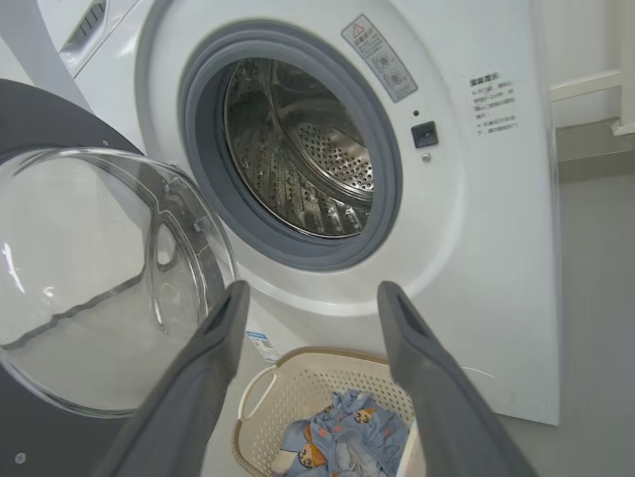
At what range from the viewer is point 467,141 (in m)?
0.283

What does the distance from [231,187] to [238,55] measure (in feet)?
0.717

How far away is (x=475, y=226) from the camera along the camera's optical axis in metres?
0.325

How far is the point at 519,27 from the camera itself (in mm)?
225

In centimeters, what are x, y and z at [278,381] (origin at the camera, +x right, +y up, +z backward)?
(-7.0, -25.4, -58.7)

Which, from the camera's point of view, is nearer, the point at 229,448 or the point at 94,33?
the point at 94,33

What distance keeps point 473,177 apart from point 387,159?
0.083m

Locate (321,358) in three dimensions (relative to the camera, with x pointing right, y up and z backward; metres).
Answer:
(0.006, -0.215, -0.599)

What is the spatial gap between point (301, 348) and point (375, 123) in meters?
0.430

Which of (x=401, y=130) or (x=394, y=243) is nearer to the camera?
(x=401, y=130)

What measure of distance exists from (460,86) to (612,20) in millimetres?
903

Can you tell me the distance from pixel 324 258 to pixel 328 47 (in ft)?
0.908

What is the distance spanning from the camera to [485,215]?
31.4 cm

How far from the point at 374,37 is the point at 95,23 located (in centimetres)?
38.5

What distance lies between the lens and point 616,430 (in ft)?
1.442

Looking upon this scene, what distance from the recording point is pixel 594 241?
73.4cm

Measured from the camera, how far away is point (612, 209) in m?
0.799

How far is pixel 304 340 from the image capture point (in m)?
0.627

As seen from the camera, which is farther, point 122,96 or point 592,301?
point 592,301

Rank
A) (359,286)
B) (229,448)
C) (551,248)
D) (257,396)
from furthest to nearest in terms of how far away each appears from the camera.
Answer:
1. (229,448)
2. (257,396)
3. (359,286)
4. (551,248)

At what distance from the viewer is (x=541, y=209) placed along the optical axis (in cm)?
28.8

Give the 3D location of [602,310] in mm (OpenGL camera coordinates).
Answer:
(503, -127, -593)

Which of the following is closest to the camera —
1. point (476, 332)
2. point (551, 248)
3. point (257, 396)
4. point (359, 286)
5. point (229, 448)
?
point (551, 248)
